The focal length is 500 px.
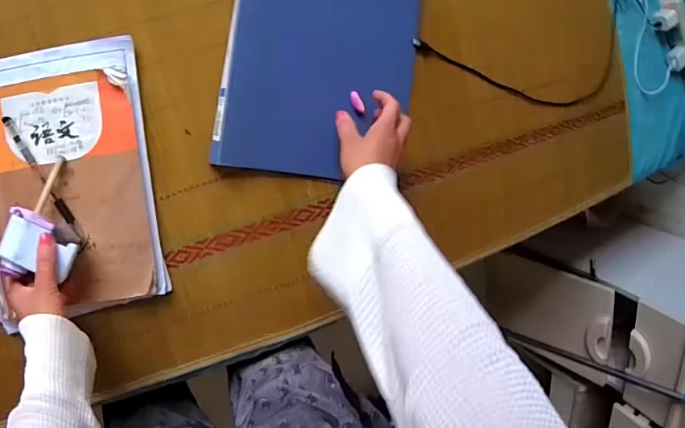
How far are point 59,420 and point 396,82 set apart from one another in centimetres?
52.1

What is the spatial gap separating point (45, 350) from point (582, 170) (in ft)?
2.75

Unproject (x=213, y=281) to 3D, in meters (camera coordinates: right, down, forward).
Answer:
(-0.152, 0.080, 0.569)

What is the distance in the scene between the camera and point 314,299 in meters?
0.62

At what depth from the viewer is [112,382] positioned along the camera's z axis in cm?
54.2

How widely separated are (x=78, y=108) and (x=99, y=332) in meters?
0.27

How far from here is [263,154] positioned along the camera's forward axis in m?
0.55

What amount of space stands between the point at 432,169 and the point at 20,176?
50.8 cm

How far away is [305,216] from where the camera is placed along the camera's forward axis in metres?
0.60

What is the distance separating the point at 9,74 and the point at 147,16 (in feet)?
0.53

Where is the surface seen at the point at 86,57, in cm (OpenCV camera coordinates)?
(-25.7, -17.0, 44.7)

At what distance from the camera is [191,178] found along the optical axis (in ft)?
1.75

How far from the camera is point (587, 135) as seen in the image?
0.79 metres

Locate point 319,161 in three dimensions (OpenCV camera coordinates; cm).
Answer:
(-2.6, -6.0, 57.4)

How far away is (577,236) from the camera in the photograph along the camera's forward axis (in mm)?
1309

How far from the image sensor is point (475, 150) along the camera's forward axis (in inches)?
27.02

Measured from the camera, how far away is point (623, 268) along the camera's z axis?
114.2 centimetres
